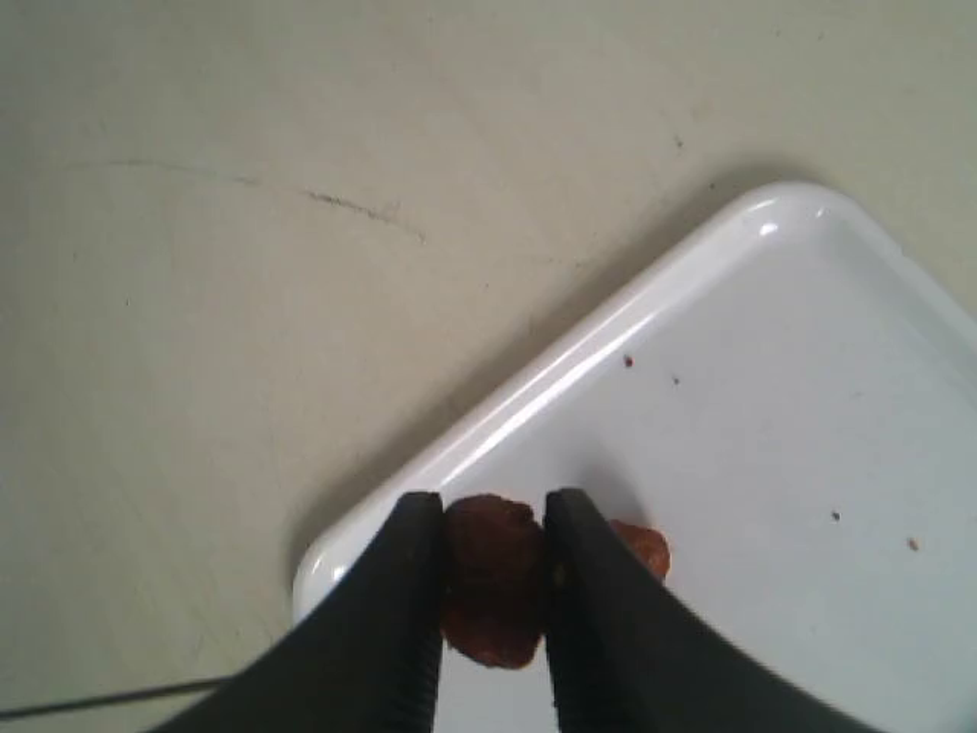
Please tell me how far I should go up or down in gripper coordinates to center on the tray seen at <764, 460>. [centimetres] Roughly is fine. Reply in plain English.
The up/down move of the end effector in its own frame that lines it up with the tray seen at <764, 460> is 6 cm down.
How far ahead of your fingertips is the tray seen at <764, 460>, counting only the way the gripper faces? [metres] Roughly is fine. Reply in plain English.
Counting only the direction the gripper points, the tray seen at <764, 460> is ahead of the jaw tips by 0.13 m.
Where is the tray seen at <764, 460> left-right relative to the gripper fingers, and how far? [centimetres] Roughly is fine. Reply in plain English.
Measured left/right from the fingertips, the tray seen at <764, 460> sits 10 cm right.
